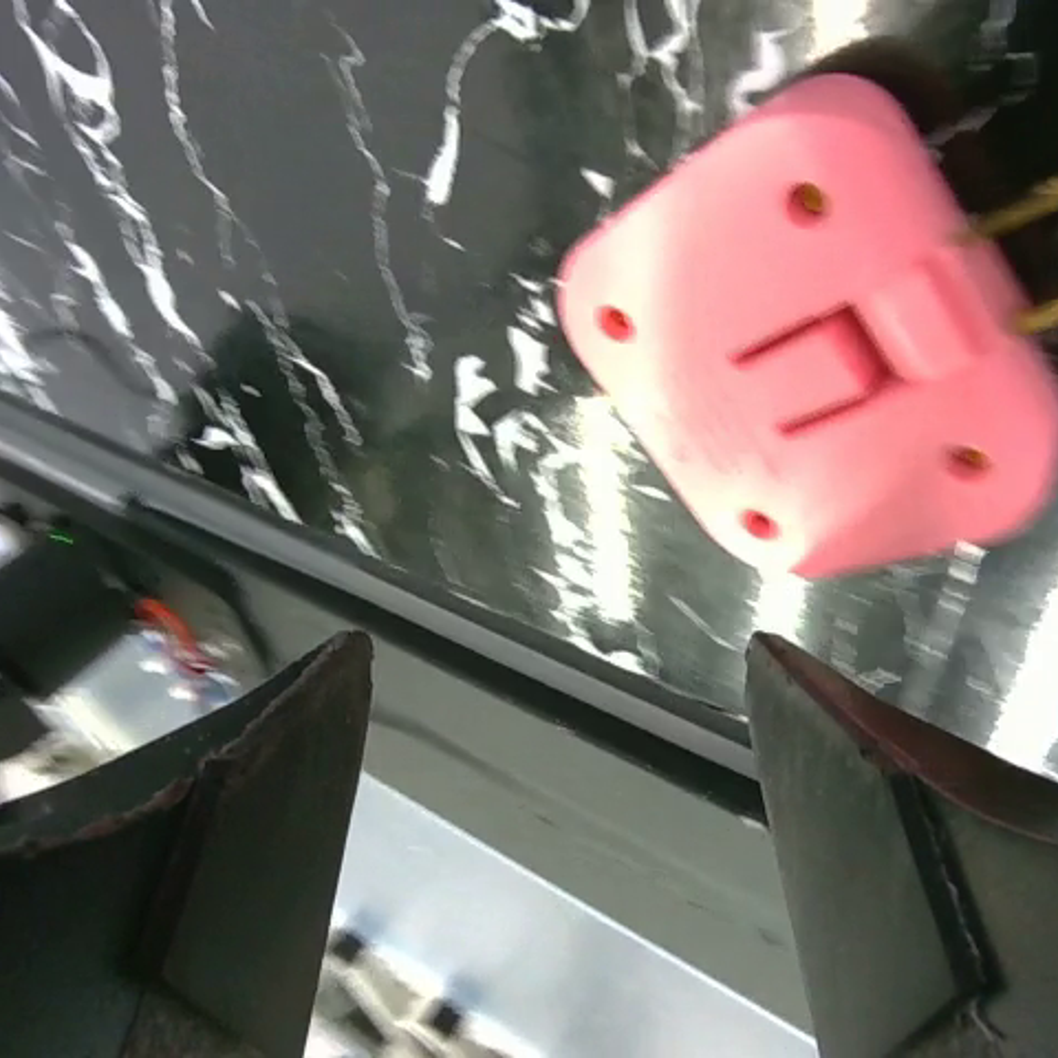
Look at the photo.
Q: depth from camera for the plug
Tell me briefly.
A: Roughly 11.6 cm from the viewpoint.
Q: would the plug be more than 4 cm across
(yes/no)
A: yes
